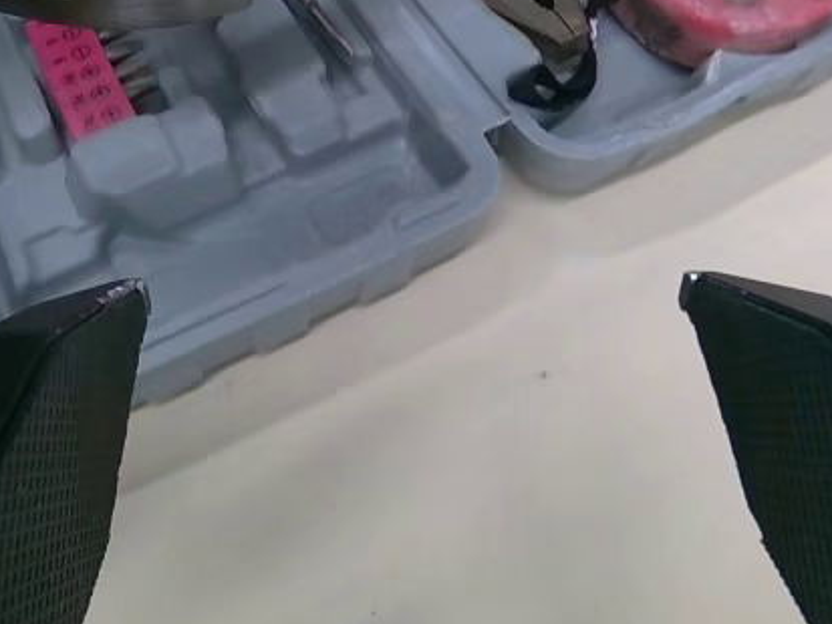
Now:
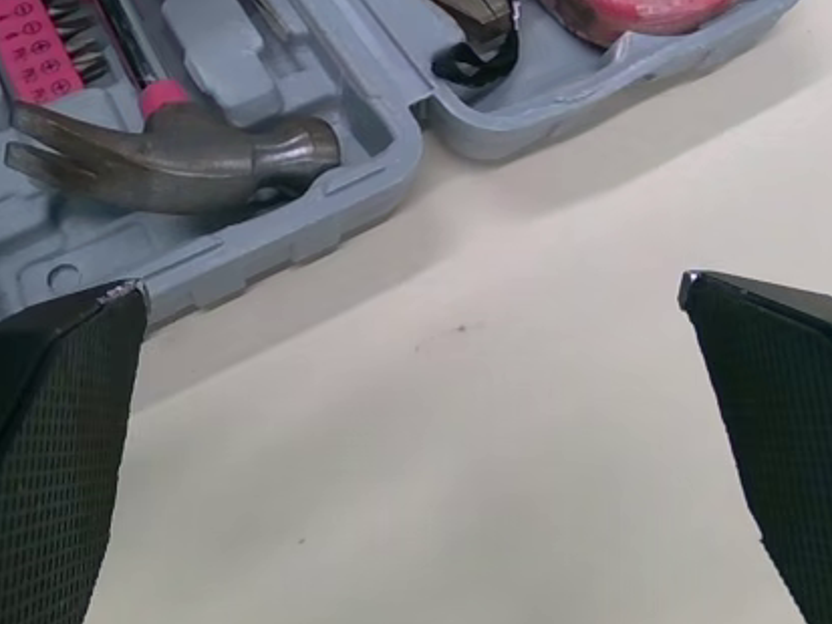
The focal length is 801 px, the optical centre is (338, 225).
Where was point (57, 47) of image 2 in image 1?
[107, 73]
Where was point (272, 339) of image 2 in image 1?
[339, 386]
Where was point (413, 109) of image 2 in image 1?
[488, 136]
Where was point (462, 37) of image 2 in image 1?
[538, 58]
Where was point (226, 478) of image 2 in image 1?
[291, 541]
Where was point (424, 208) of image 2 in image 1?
[499, 242]
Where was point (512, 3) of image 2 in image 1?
[590, 20]
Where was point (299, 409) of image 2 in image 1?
[369, 465]
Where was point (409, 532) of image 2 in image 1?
[495, 606]
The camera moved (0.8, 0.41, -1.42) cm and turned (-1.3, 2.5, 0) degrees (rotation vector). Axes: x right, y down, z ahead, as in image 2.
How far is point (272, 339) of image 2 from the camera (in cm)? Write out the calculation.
In image 1: (339, 386)
Lens distortion: small
With the camera's turn undone = (339, 386) rotated by (1.3, -2.5, 0) degrees = (304, 367)
Shift in x = 304 - 272 = 32 px
Pixels from centre = 304 - 338 = -34 px
Depth = (focal length · move right - pixels from centre · move ahead) / shift = (801 · 0.8 - (-34) · (-1.42)) / 32 = (640.8 - 48.28) / 32 = 592.52 / 32 = 18.5 cm
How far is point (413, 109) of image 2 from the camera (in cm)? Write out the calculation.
In image 1: (488, 136)
Lens distortion: small
With the camera's turn undone = (488, 136) rotated by (1.3, -2.5, 0) degrees = (452, 118)
Shift in x = 452 - 413 = 39 px
Pixels from centre = 452 - 338 = 114 px
Depth = (focal length · move right - pixels from centre · move ahead) / shift = (801 · 0.8 - 114 · (-1.42)) / 39 = (640.8 - (-161.88)) / 39 = 802.68 / 39 = 20.6 cm
